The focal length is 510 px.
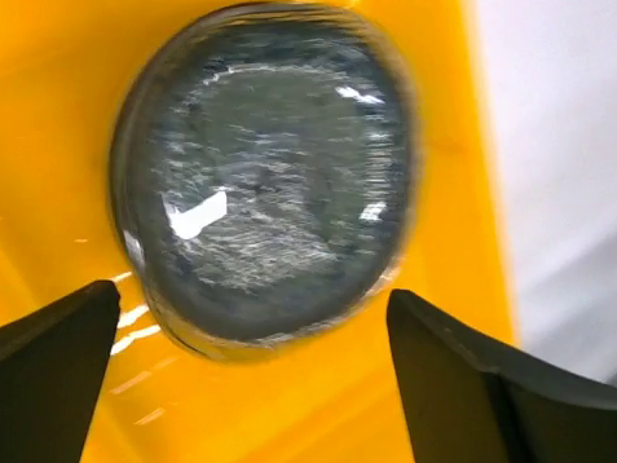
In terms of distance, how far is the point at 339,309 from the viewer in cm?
25.5

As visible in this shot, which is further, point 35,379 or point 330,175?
point 330,175

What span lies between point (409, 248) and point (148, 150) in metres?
0.195

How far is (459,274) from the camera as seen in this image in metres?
0.322

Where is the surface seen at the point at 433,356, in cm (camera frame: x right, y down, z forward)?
(2.6, 2.7, 10.9)

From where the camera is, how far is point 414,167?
0.260 m

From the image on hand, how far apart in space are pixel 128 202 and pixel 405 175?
138 millimetres

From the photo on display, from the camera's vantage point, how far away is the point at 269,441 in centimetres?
32.5

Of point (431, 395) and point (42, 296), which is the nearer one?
point (431, 395)

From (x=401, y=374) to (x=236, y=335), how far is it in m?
0.110

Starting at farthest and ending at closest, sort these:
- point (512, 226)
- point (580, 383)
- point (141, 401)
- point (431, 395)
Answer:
point (512, 226)
point (141, 401)
point (431, 395)
point (580, 383)

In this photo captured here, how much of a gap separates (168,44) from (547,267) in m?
0.348

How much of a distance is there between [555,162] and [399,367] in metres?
0.304

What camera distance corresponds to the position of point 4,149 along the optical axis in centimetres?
20.4

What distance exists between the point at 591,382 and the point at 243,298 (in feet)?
0.564

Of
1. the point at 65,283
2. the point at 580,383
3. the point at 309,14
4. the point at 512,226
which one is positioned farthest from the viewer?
the point at 512,226

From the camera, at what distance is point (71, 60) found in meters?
0.208

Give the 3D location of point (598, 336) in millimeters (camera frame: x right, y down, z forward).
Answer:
(268, 98, 487)

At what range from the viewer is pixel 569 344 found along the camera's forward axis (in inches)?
18.39

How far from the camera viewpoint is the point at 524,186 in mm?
375

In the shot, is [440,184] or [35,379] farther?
[440,184]

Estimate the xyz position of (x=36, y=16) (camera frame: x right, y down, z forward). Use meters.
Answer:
(-0.109, -0.087, 0.197)

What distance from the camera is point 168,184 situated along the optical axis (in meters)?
0.202
